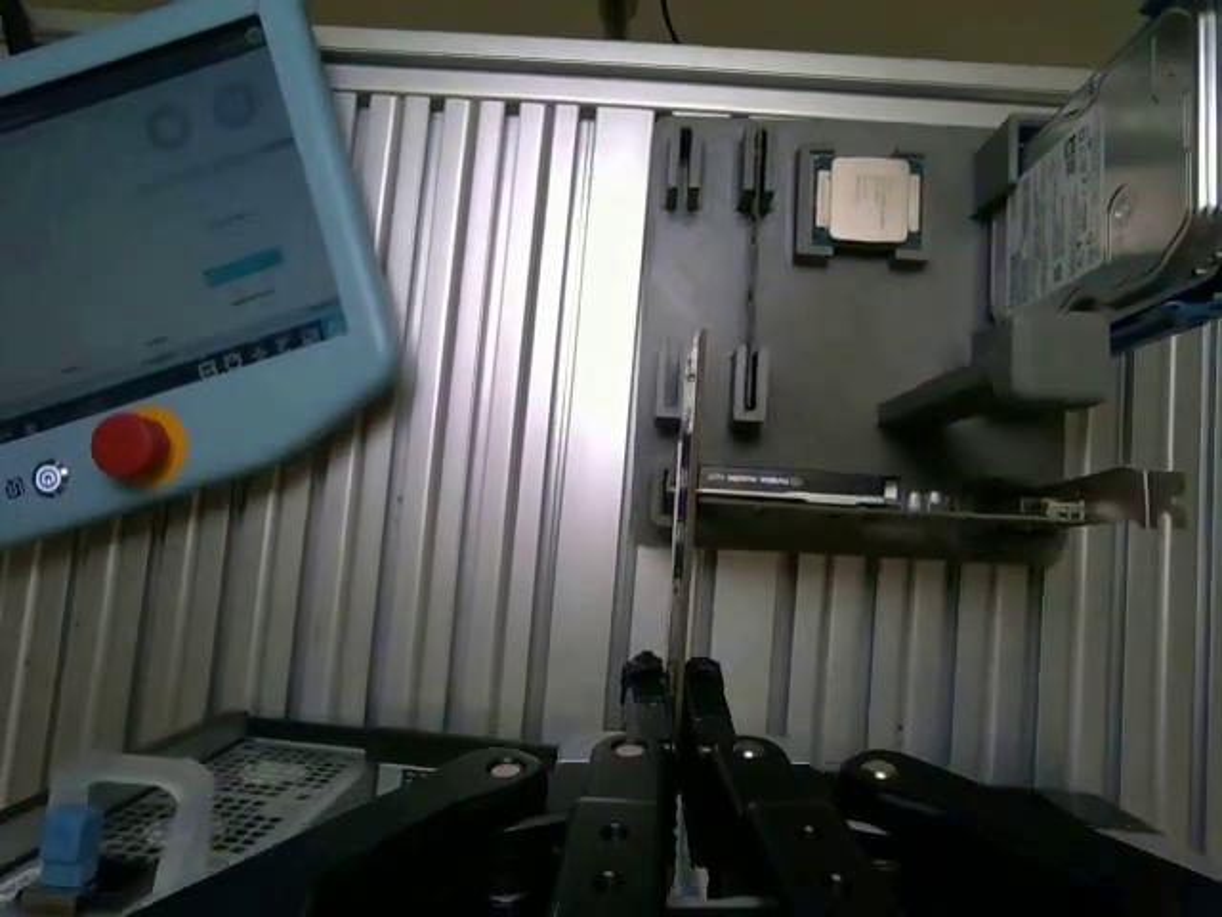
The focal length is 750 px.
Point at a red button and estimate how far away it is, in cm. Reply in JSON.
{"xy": [128, 440], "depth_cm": 32.8}
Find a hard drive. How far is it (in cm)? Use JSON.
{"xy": [1110, 224], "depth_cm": 26.6}
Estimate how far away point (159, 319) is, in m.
0.353
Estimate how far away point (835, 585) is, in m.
0.365
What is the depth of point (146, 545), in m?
0.374
